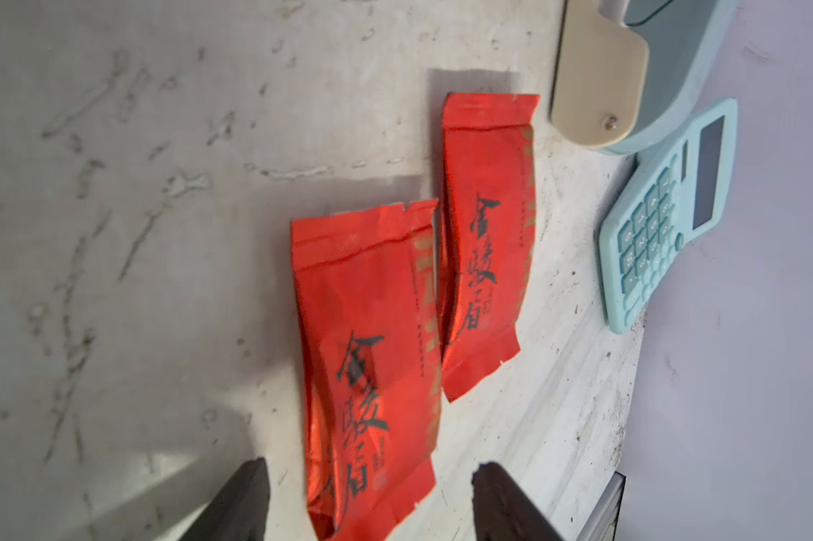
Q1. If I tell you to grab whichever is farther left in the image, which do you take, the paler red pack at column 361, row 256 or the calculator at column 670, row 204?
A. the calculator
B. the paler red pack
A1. B. the paler red pack

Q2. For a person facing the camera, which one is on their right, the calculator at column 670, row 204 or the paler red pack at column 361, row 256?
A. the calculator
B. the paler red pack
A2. B. the paler red pack

